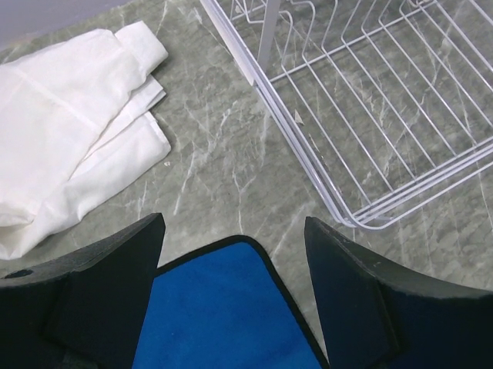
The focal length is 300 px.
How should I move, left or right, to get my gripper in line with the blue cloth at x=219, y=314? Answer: Left
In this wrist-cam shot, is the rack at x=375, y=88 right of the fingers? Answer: Yes
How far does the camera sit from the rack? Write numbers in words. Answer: Thirty-nine centimetres
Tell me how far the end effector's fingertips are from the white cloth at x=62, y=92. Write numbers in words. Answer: Thirty-five centimetres
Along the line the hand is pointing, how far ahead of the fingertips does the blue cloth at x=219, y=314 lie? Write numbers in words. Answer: Two centimetres
